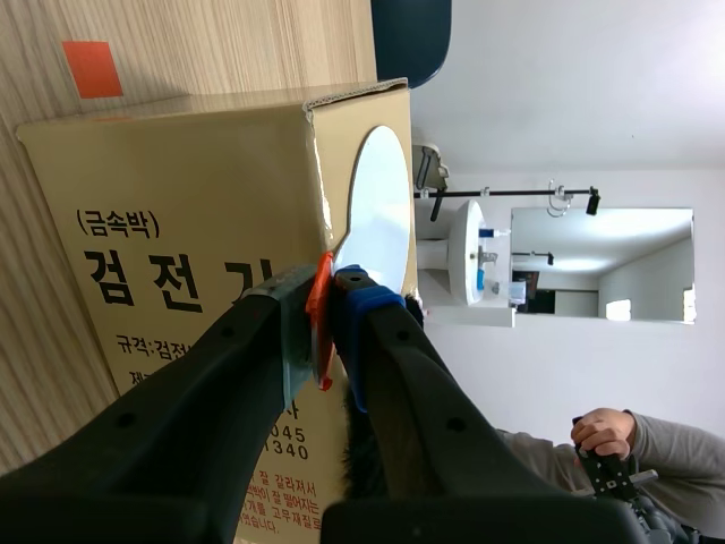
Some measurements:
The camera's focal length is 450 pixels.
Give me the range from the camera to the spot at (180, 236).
0.134 m
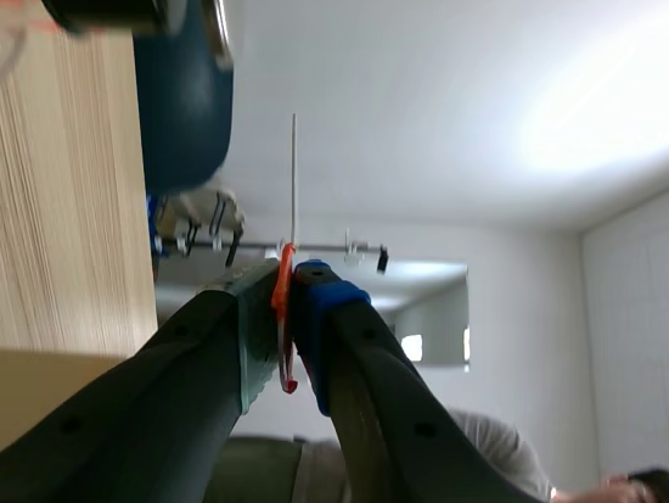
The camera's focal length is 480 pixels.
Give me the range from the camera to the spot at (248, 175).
2.069 m
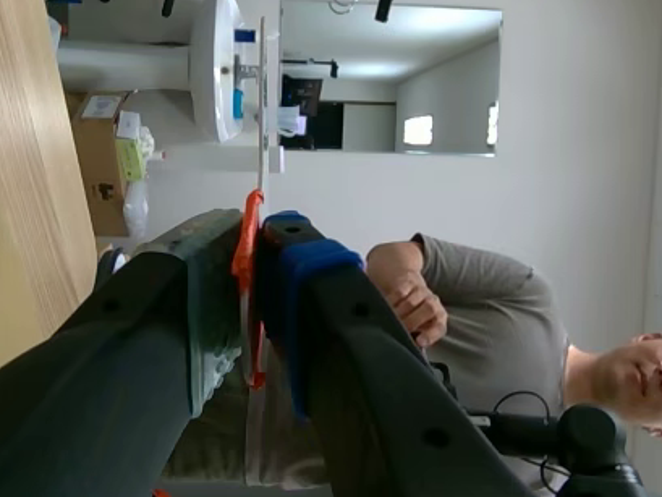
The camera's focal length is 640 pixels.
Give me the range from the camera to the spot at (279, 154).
2.256 m
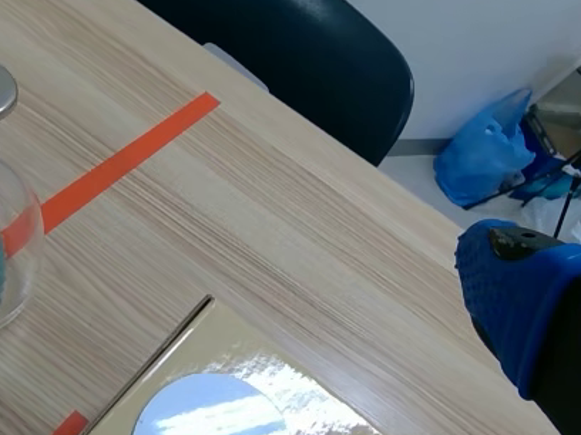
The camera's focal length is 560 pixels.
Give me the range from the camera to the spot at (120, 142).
0.474 m
